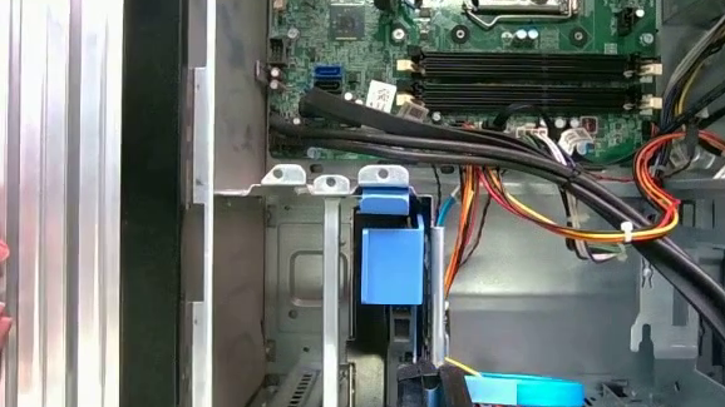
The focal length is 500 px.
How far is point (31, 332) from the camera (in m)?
0.327
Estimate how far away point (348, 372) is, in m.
0.175
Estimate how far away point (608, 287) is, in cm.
32.8
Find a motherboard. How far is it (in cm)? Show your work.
Pixel: (439, 3)
Edge pixels: (269, 23), (656, 23)
Size in pixels = 656 - 269 = 387 px
True size ≈ 24.6 cm
Depth = focal length * true size / size in pixels = 500 * 24.6 / 387 = 31.8 cm
